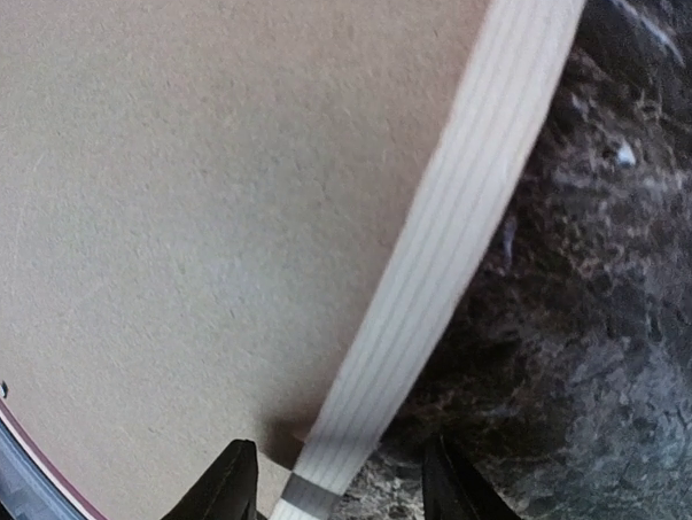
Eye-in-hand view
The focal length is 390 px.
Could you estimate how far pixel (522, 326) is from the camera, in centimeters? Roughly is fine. Its depth is about 8 centimeters.
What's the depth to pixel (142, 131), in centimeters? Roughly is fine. I'd estimate 9 centimeters.
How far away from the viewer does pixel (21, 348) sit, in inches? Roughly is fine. It's 6 inches away.
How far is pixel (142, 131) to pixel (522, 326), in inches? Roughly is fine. The distance is about 4 inches.
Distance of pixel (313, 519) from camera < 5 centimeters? no
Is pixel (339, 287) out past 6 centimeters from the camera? yes
